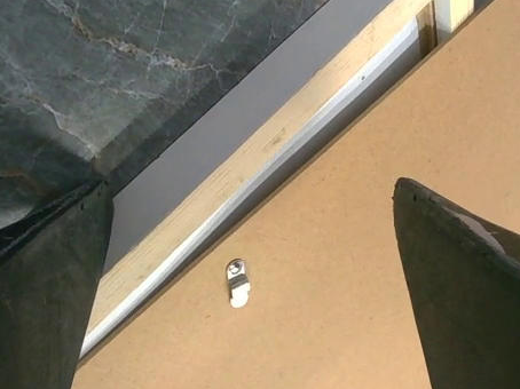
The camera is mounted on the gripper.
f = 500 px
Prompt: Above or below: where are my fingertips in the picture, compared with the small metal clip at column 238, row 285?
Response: Above.

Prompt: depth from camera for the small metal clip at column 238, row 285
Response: About 187 millimetres.

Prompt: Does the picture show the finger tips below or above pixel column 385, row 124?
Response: Below.

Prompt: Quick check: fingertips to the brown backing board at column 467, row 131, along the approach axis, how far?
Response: About 66 millimetres.

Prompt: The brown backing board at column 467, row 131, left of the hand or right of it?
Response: Right.

